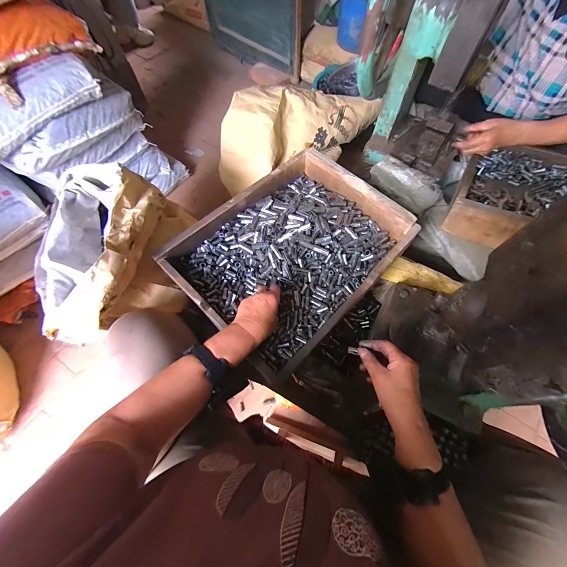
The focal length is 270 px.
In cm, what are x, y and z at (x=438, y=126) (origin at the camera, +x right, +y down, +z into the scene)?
(38.8, -39.1, 64.9)

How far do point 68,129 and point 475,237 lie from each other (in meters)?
1.16

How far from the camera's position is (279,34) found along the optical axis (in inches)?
50.85

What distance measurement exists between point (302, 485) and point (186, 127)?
5.037ft

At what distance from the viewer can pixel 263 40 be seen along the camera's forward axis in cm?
138.4

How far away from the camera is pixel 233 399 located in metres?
0.86

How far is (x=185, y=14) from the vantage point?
1697 mm

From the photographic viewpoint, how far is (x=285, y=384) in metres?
0.50

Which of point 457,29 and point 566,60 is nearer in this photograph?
point 457,29

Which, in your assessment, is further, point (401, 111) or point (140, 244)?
point (401, 111)

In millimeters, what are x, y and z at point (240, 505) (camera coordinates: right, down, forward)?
(-45, 238, 298)

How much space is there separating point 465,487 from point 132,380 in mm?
705

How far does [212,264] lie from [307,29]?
5.040 ft

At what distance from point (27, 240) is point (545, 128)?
142.7 centimetres

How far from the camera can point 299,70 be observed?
1420 millimetres

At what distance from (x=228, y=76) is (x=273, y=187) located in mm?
1388

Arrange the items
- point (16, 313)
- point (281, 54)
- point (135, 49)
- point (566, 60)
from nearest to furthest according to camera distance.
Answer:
point (566, 60) → point (16, 313) → point (281, 54) → point (135, 49)

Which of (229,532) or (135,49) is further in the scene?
(135,49)

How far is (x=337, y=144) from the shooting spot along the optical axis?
2.995 ft

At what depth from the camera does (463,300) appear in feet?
1.15

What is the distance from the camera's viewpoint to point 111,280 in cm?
46.7

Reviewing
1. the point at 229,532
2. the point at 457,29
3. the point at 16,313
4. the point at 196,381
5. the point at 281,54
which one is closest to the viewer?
the point at 229,532

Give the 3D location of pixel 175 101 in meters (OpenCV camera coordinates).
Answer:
(-0.562, -0.959, 1.408)
